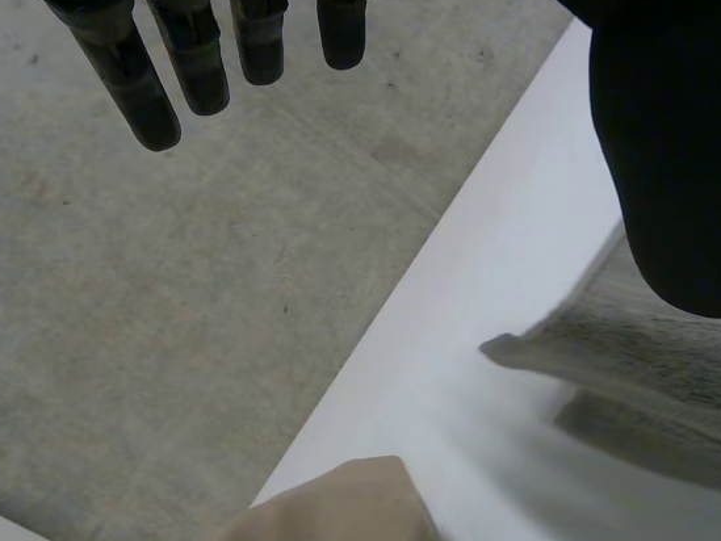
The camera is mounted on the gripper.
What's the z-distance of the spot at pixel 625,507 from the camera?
Seen from the camera, the spot at pixel 625,507 lies at a depth of 20.2 centimetres.

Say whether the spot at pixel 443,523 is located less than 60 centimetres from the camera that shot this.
yes

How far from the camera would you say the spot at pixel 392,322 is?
The z-distance from the camera to the spot at pixel 392,322 is 58.4 centimetres.

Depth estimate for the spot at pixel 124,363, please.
Along the camera's viewing axis, the spot at pixel 124,363 is 59.5 centimetres out.

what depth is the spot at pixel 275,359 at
The z-distance from the camera to the spot at pixel 275,359 is 63.3 centimetres.

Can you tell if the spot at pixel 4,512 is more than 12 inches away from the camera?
yes

